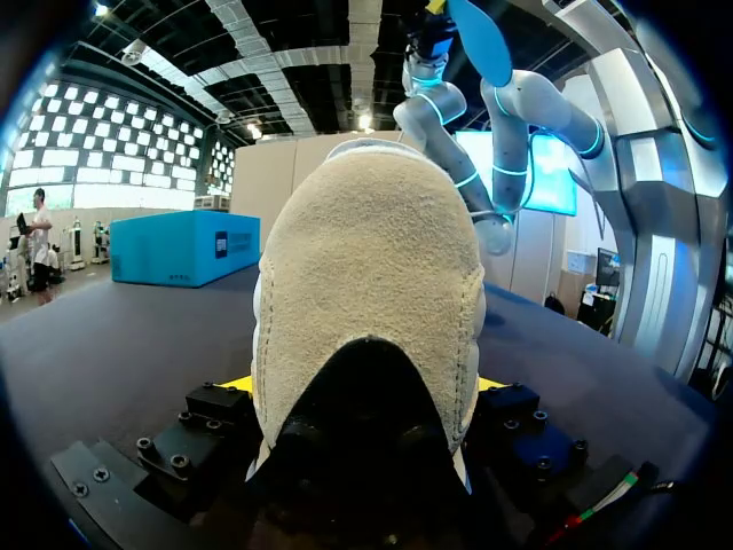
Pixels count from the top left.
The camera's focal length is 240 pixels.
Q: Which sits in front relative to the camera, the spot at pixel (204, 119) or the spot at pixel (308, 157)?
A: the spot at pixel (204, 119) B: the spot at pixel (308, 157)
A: B
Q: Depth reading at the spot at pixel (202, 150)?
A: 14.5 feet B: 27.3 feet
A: A
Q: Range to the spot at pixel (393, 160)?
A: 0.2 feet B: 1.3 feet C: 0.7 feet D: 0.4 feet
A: A
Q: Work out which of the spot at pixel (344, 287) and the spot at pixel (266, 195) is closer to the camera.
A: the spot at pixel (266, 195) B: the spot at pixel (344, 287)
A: B
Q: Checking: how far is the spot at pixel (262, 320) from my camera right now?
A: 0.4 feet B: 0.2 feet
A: B
